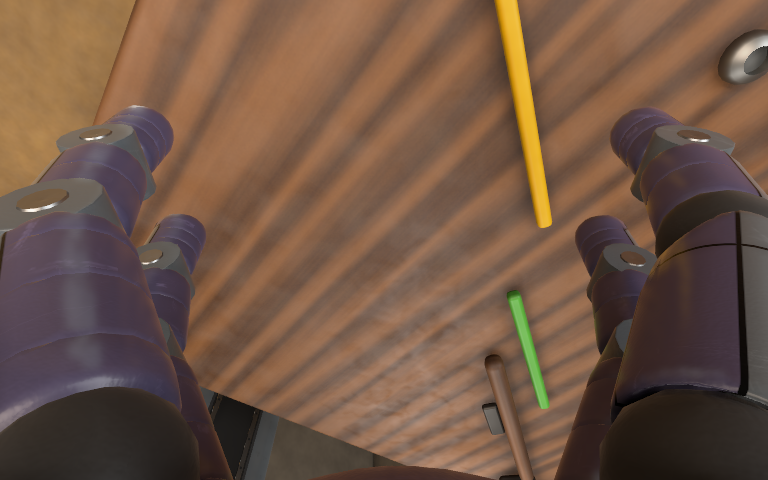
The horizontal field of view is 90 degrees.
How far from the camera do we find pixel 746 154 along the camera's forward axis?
1.114 ft

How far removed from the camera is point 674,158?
0.101m

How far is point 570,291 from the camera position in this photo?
43.8 centimetres

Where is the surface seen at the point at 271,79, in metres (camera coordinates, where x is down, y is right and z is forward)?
(-0.127, -0.089, 0.306)

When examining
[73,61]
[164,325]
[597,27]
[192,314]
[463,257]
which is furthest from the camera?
[73,61]

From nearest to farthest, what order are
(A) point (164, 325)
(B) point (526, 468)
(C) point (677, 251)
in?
(C) point (677, 251) → (A) point (164, 325) → (B) point (526, 468)

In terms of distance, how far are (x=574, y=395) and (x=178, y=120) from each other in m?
0.599

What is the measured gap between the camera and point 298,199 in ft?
1.214

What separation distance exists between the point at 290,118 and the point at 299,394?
40.6 cm

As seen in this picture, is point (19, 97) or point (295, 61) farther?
point (19, 97)

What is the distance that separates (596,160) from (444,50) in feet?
0.552

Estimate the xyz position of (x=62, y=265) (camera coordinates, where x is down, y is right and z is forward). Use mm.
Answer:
(4, -50, 61)

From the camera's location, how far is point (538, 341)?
0.489 meters

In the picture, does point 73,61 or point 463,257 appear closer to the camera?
point 463,257

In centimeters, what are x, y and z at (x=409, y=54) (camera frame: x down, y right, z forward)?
(-14.1, 1.9, 29.4)

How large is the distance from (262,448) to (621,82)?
94.1cm

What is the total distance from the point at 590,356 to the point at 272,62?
502 millimetres

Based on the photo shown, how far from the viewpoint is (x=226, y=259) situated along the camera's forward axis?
41.4cm

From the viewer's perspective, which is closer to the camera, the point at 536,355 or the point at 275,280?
the point at 275,280

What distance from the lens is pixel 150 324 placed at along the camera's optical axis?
2.36 inches

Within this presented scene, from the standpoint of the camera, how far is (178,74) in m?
0.304

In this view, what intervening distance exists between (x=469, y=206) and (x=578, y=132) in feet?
0.363

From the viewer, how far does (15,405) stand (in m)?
0.043
